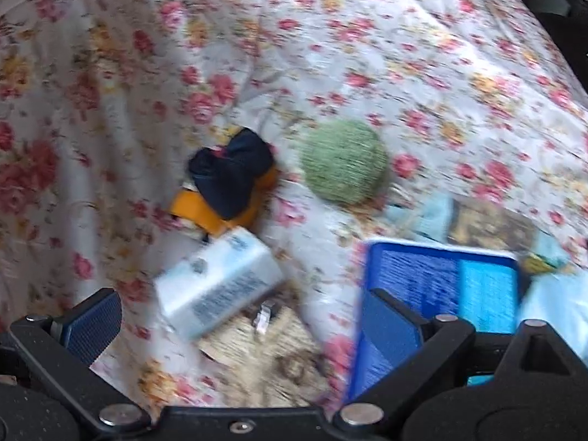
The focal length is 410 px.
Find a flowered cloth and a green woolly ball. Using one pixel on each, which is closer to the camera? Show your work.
Flowered cloth: at (64, 72), depth: about 24.1 cm
Green woolly ball: at (344, 162), depth: about 26.6 cm
Comparison: 24.1 < 26.6
Answer: flowered cloth
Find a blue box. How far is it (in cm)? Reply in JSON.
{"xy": [437, 297], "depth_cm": 19.0}
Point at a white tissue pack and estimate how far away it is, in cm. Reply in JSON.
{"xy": [218, 283], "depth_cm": 22.6}
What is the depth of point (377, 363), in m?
0.177
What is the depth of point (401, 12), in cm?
41.3
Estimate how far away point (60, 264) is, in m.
0.227
